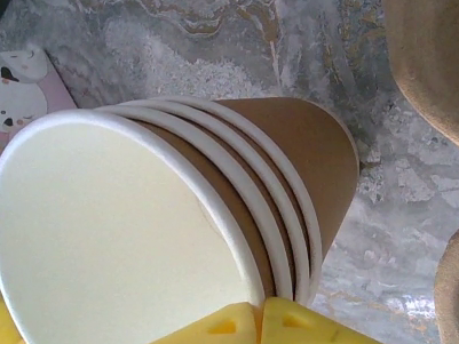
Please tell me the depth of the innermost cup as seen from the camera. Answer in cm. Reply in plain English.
Maybe 15.0 cm.
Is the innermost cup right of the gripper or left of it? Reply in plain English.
I'm going with left.
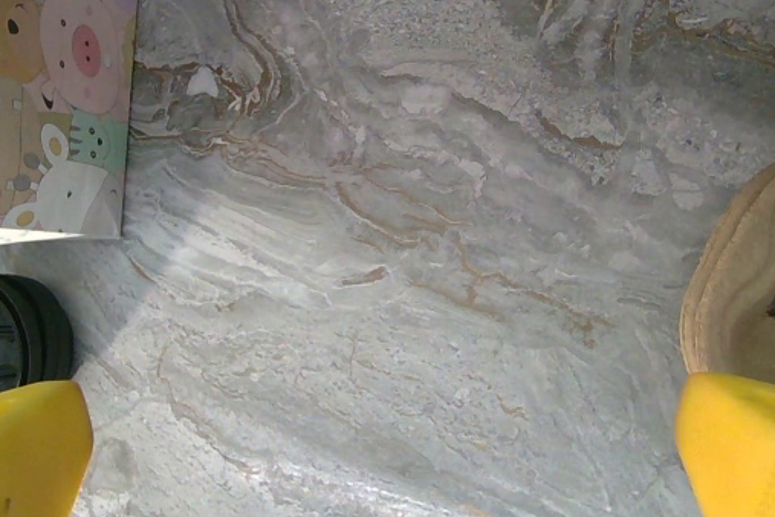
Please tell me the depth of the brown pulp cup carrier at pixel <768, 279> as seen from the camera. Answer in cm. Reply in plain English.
Maybe 18.8 cm.
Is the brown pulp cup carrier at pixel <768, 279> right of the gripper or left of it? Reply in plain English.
I'm going with right.
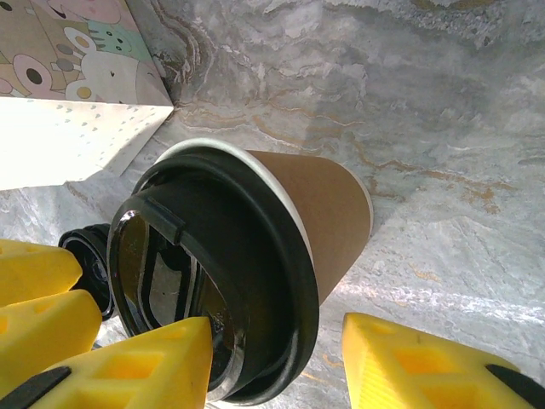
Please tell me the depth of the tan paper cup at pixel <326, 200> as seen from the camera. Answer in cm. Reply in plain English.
Maybe 12.4 cm.
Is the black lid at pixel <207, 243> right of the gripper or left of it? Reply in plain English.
I'm going with left.
